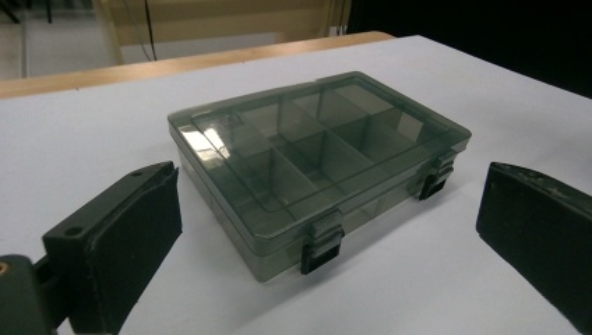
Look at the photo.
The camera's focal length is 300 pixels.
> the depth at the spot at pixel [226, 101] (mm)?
245 mm
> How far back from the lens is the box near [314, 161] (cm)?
24.4 cm
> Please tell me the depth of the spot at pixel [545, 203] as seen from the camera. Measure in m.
0.071 m
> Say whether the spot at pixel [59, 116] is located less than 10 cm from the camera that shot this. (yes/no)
No
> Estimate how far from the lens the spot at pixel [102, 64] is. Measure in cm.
200.9 cm
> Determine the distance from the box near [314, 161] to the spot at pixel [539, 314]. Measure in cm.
17.2 cm
